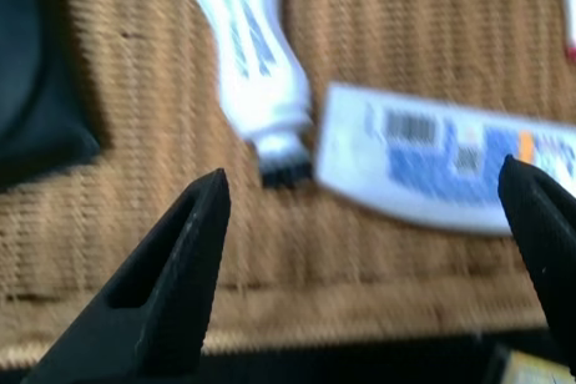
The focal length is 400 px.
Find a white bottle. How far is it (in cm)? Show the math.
Pixel: (266, 97)
Edges: (220, 81), (295, 59)
Span in pixels = √((295 - 220)² + (81 - 59)²) = 78 px
Real span ≈ 3.6 cm
Distance from the camera = focal length · real span / span in pixels = 400 · 3.6 / 78 = 18.5 cm
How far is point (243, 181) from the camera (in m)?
0.216
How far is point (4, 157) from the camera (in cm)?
17.6
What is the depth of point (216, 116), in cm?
21.4
